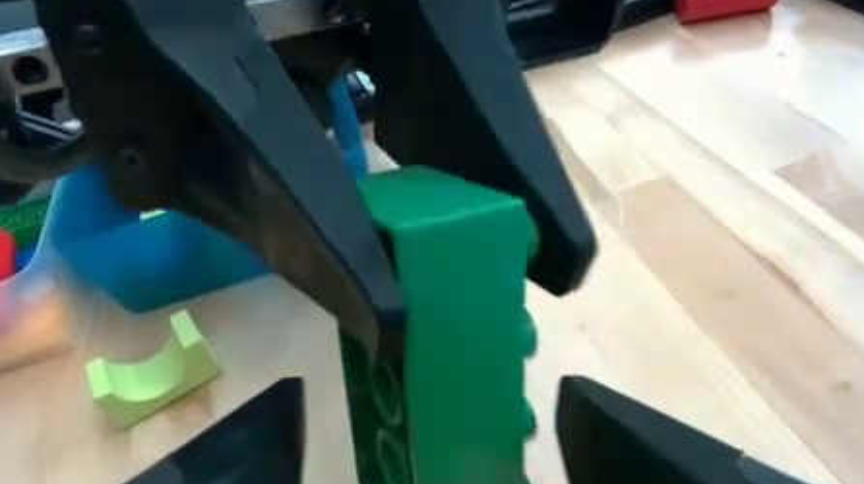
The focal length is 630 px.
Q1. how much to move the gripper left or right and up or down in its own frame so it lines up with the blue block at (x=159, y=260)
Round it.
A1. It's 0.13 m left and 0.04 m down.

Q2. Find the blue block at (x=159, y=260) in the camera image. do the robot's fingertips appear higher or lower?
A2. The robot's fingertips are lower in the camera image.

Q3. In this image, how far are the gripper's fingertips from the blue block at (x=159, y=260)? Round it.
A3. 0.29 m.

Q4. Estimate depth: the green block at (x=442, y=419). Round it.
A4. Depth: 0.09 m.

